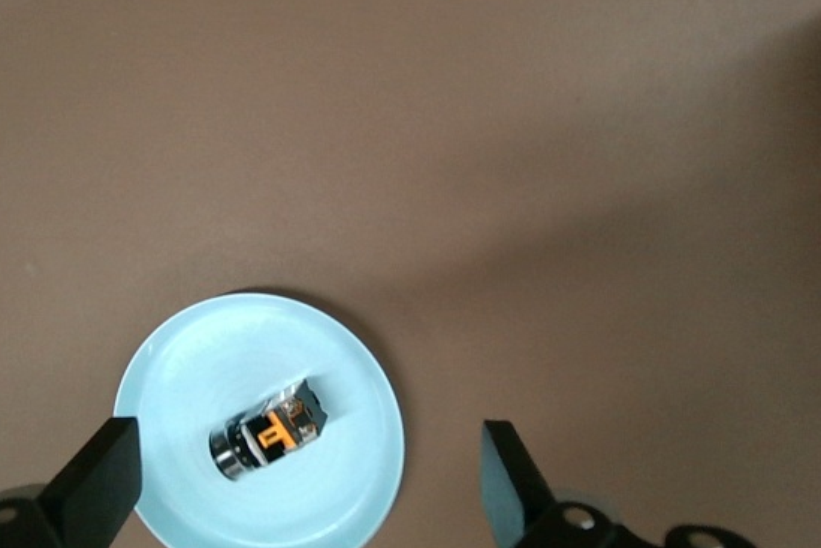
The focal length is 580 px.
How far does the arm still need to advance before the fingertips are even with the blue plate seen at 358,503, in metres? around 0.191 m
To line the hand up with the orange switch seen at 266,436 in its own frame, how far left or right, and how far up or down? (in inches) 1.5 in left; 2.9 in down
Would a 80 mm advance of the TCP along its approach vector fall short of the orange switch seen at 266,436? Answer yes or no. yes
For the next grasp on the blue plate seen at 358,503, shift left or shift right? right
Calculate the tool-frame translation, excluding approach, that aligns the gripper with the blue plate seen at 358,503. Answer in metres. 0.017 m right; 0.127 m down
